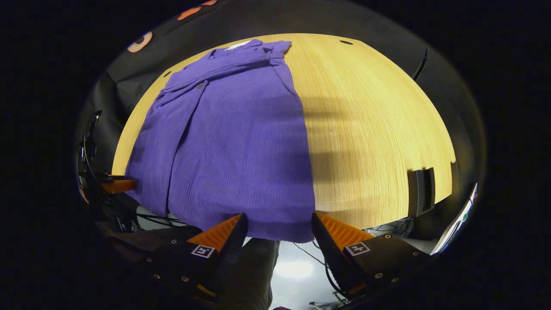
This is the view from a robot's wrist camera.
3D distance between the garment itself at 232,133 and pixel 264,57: 20.7cm
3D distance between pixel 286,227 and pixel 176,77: 50.4cm
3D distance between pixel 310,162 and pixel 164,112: 29.9cm
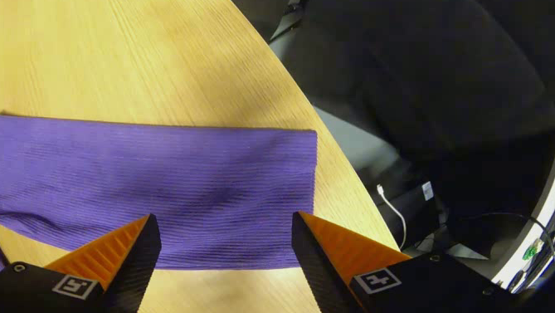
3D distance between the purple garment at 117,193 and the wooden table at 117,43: 16.3cm
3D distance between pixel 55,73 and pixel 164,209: 19.0cm
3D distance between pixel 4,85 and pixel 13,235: 19.1cm
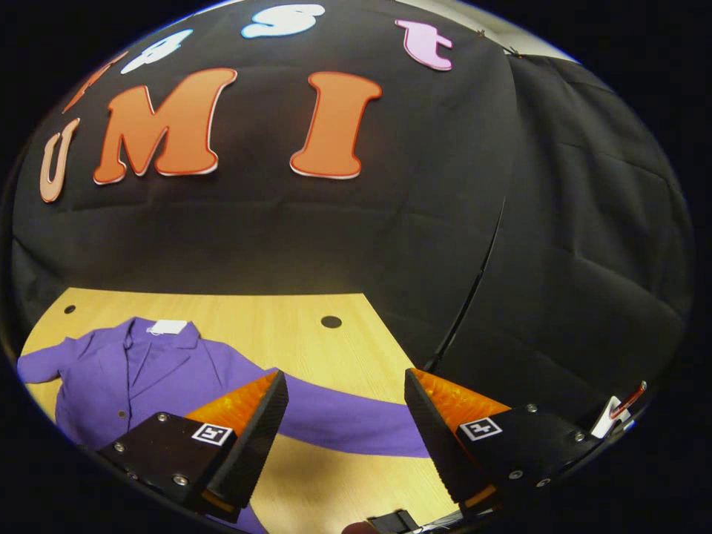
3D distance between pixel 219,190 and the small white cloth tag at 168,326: 36.7cm
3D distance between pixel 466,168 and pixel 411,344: 71.9cm
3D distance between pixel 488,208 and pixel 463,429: 70.4cm
